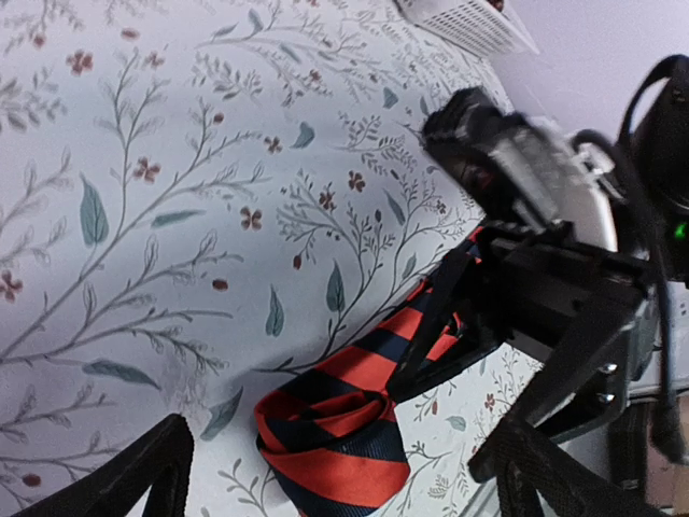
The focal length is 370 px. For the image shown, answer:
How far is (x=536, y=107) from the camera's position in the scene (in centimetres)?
64.2

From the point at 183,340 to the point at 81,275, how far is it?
55 millimetres

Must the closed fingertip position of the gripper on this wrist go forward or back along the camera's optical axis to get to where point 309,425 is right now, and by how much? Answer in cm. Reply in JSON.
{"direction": "forward", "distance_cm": 4.3}

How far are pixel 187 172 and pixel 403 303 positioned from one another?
0.163 meters

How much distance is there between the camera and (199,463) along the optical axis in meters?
0.140

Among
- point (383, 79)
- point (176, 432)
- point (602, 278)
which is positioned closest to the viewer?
point (176, 432)

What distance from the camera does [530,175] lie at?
0.341ft

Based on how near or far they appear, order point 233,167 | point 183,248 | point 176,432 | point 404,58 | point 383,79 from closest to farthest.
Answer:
point 176,432
point 183,248
point 233,167
point 383,79
point 404,58

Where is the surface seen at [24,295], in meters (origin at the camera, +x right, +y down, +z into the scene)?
(-0.131, 0.017, 0.112)

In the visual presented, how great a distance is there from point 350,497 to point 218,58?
0.258 metres

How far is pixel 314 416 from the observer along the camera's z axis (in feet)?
0.550

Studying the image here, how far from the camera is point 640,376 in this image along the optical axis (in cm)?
11.9

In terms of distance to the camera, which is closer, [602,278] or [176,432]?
[176,432]

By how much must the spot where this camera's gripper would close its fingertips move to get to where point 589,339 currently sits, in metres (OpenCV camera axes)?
(0.085, -0.022, 0.011)

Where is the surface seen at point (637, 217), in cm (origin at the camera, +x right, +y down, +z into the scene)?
(14.7, -1.8, 14.0)

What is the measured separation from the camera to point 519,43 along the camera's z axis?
0.504m

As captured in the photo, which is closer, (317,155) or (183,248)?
(183,248)

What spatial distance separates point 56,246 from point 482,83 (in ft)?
2.035

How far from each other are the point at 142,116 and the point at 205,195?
0.057m

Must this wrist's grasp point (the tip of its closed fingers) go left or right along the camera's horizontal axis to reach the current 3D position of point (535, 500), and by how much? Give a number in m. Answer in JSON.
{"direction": "right", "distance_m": 0.052}

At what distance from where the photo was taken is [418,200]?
1.001ft

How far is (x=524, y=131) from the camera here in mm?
97

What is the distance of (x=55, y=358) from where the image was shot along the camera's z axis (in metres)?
0.115

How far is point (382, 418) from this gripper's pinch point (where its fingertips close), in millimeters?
62

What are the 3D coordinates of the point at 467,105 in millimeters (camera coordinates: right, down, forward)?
(40, -47, 105)

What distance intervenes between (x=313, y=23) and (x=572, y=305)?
0.303 meters
